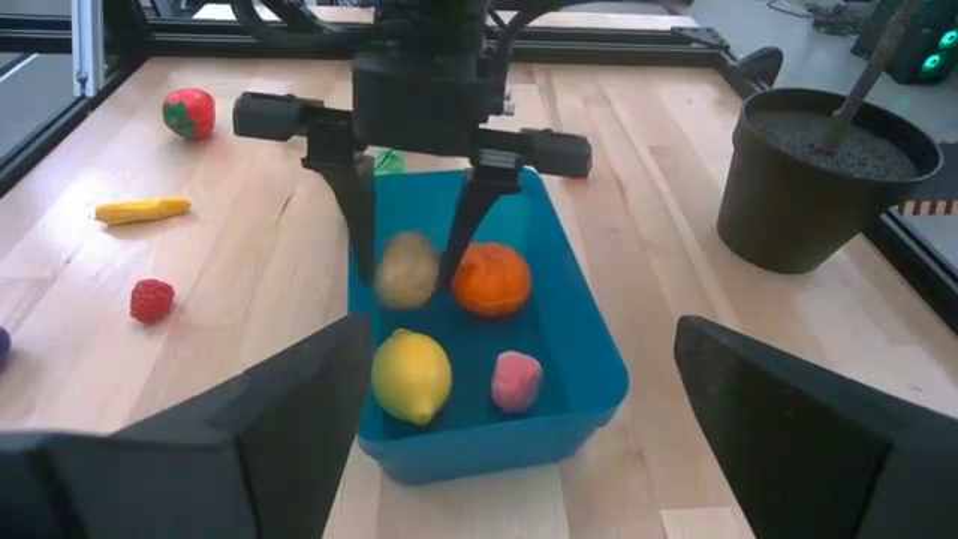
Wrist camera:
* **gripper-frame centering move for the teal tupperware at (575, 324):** Right 46 mm, down 71 mm.
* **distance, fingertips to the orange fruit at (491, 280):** 194 mm.
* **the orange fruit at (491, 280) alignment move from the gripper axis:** Left 1 mm, down 57 mm.
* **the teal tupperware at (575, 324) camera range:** 278 mm.
